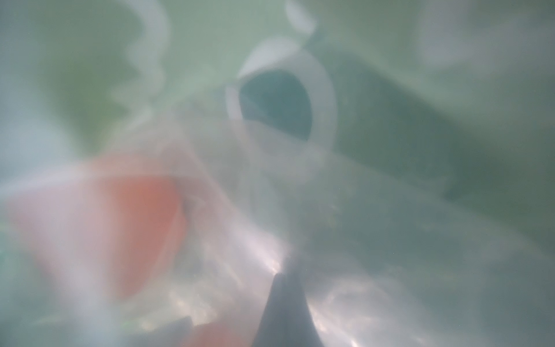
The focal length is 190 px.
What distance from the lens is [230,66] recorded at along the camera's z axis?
8.5 centimetres

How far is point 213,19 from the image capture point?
8.1 centimetres

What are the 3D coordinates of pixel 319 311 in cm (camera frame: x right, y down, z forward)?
(1.8, 6.1, 9.2)

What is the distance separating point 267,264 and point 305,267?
0.066 ft

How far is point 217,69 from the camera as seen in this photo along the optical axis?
0.09 meters

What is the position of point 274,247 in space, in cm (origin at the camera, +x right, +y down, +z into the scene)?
(-0.4, 3.5, 9.8)

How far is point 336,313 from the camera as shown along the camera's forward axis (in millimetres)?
88

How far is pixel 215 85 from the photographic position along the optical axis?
90mm

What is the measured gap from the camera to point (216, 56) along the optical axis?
86 millimetres

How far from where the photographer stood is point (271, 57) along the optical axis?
0.08 meters

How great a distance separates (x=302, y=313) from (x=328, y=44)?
0.299ft

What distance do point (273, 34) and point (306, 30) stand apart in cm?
1.3

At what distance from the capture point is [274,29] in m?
0.07

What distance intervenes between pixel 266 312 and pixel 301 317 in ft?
0.04

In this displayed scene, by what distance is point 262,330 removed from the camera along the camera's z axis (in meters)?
0.06

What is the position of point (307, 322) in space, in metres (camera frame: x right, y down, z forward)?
(0.009, 0.047, 0.065)

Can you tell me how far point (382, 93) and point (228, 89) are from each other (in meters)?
0.06
